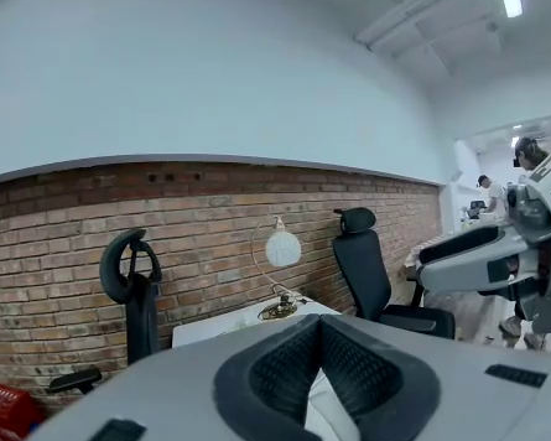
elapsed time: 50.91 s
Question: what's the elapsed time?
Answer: The elapsed time is 50.91 s.

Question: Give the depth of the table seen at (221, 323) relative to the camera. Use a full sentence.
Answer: The distance between the lens and the table seen at (221, 323) is 70.6 cm.

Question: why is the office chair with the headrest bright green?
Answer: It isn't green, it's black.

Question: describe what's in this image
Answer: A wrist or gripper camera view shows dark gripper fingers over a grey surface, with black office chairs, a round white lamp-like object, a brick wall, a robot arm and people at the right.

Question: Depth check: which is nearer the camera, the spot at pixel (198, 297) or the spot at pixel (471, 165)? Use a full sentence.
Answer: Comparing the spot at pixel (198, 297) and the spot at pixel (471, 165), the smaller distance from the camera belongs to the spot at pixel (198, 297).

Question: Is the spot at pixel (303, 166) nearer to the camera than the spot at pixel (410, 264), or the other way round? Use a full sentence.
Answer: Comparing how far the spot at pixel (410, 264) and the spot at pixel (303, 166) are from the camera, the nearer is the spot at pixel (303, 166).

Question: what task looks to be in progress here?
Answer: Unclear, maybe handling a white item

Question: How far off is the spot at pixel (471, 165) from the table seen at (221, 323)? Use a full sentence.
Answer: Taking depth into account, the table seen at (221, 323) and the spot at pixel (471, 165) are 574.6 cm apart.

